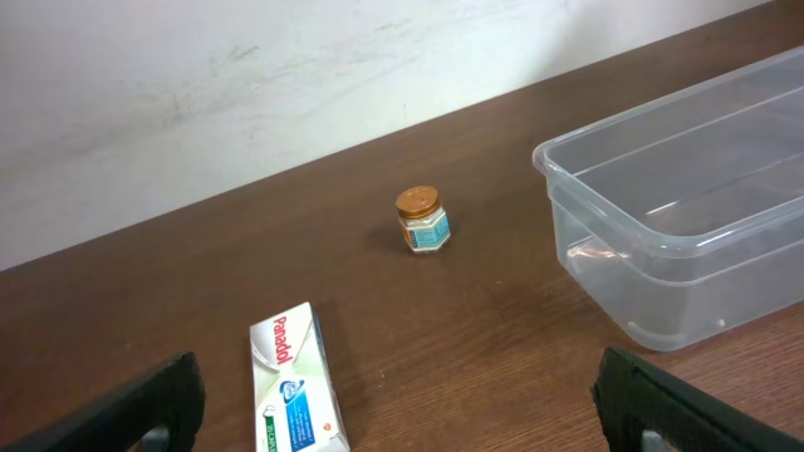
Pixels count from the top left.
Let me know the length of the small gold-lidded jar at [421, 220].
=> 62 mm
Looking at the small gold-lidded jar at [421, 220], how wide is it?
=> 41 mm
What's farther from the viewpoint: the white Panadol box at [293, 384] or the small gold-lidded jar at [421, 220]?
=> the small gold-lidded jar
